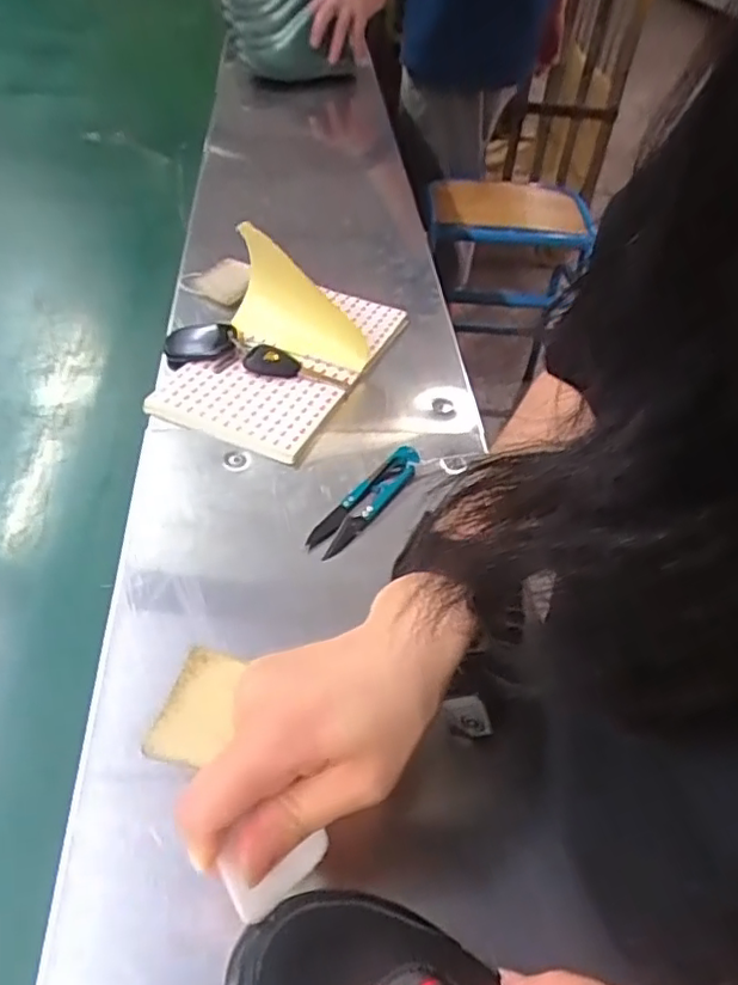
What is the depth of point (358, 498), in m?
0.454
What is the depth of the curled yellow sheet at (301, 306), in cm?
56.1
